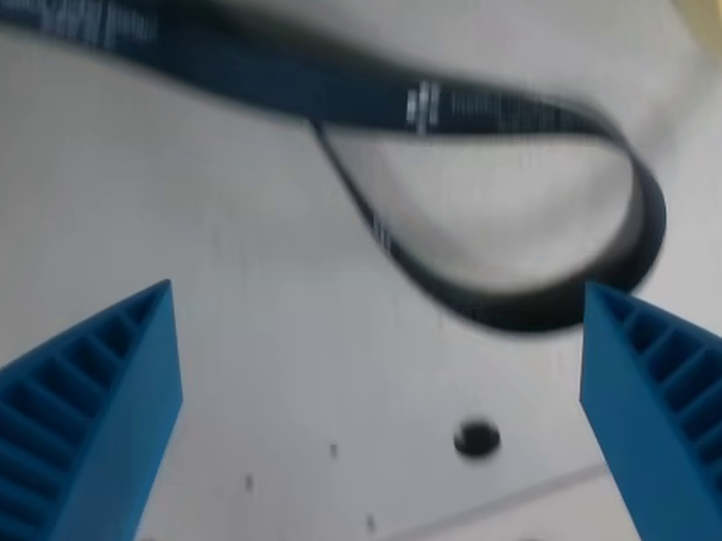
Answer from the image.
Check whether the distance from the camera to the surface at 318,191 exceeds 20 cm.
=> yes
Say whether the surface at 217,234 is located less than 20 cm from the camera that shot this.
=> no
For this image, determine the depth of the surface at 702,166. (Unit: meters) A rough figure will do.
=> 0.35 m
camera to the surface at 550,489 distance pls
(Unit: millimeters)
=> 400 mm
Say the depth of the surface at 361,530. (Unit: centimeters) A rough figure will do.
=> 41 cm
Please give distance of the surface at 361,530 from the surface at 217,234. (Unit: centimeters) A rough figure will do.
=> 14 cm
